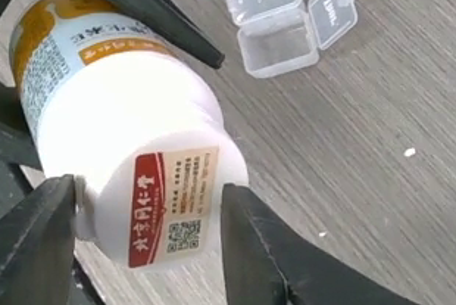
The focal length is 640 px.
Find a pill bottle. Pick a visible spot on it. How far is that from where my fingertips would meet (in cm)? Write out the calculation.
Where the fingertips would meet: at (143, 194), depth ≈ 14.9 cm
Pill bottle: at (119, 108), depth ≈ 15.6 cm
Forward = object depth - fingertip depth = 15.6 - 14.9 = 0.7 cm
Right of the fingertips ≈ -0.6 cm
Down from the fingertips ≈ -2.0 cm
Distance = sqrt(forward^2 + right^2 + down^2) = sqrt(0.7^2 + (-0.6)^2 + (-2.0)^2) = 2.2 cm
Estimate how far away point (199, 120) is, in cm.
15.3
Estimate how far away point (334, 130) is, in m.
0.346
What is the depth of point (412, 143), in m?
0.329
